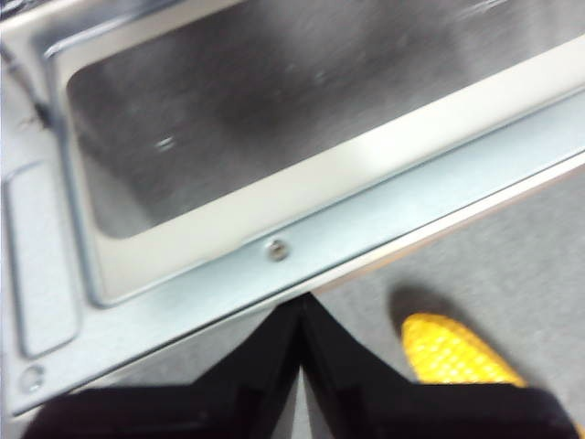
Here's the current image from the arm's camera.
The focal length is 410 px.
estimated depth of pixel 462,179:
120 millimetres
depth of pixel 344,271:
115 millimetres
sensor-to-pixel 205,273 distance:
120 millimetres
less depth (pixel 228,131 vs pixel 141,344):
pixel 141,344
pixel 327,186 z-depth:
134 millimetres
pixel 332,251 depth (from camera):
117 millimetres
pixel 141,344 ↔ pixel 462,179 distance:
101 millimetres
